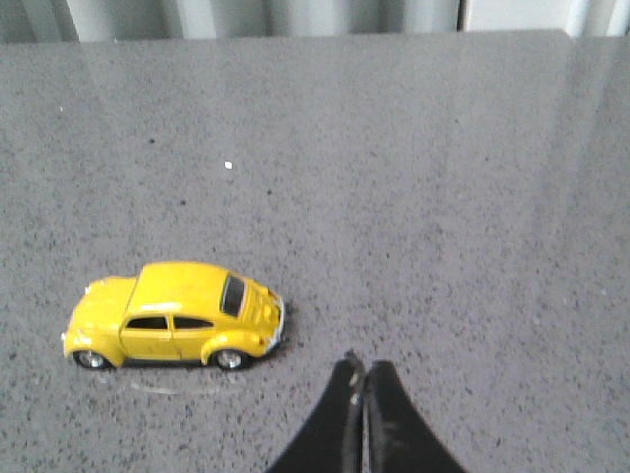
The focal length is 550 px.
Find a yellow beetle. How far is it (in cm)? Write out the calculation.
Pixel: (194, 311)
Edge pixels: (73, 315), (285, 315)
Apparent size = 285 − 73 = 212 px
Real size ≈ 10.5 cm
Depth = focal length × real size / apparent size = 550 × 10.5 / 212 = 27.2 cm
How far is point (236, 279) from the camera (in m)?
0.288
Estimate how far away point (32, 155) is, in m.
0.429
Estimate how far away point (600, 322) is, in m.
0.308
